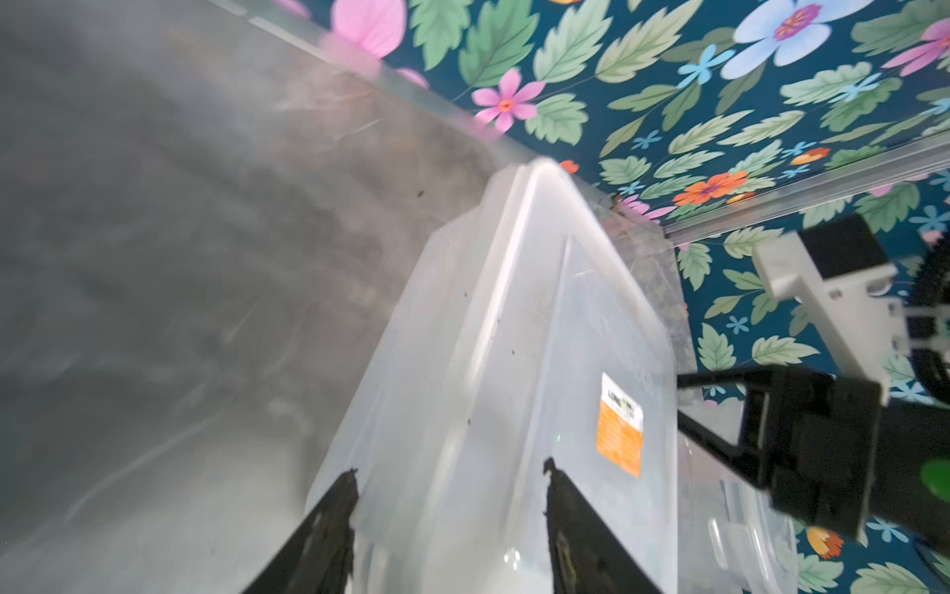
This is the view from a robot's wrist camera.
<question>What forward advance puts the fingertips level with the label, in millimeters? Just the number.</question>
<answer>73</answer>
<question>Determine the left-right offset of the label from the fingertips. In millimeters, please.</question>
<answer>right by 89</answer>
